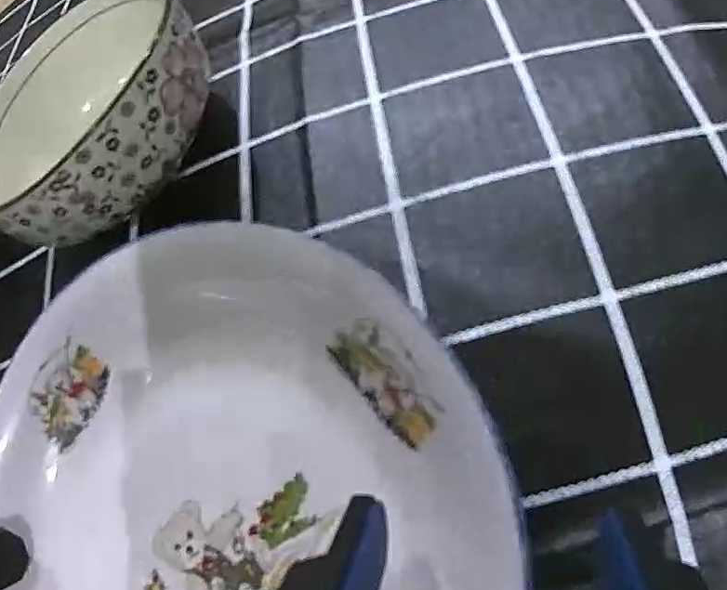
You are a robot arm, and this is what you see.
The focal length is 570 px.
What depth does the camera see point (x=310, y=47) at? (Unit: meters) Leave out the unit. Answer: 0.23
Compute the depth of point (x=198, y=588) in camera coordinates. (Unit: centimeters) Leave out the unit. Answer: 15
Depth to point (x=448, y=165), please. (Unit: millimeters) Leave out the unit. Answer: 184
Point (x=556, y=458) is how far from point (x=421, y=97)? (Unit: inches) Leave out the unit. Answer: 5
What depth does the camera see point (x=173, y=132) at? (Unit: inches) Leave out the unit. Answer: 8
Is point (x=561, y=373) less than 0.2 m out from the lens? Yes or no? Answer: yes
